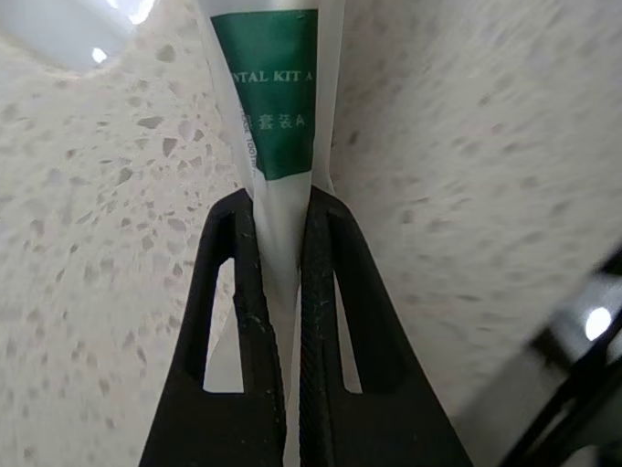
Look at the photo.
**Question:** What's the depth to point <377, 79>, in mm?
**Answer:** 144

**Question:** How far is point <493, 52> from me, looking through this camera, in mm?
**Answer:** 147

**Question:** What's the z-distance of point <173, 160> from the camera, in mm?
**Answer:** 142

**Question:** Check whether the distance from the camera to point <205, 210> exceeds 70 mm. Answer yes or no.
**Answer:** yes

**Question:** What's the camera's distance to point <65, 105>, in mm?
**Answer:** 136

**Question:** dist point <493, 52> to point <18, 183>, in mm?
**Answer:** 119

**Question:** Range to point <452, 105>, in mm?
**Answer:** 148

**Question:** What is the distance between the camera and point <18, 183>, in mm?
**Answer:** 138

